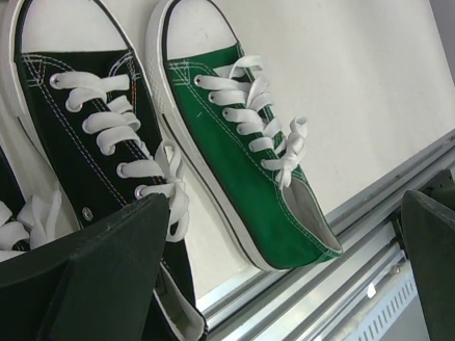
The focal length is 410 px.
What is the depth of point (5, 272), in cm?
7.7
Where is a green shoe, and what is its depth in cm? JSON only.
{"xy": [211, 100], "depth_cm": 32.3}
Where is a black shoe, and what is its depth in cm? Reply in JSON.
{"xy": [75, 81], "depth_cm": 23.9}
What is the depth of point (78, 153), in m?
0.240
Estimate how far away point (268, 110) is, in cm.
32.9
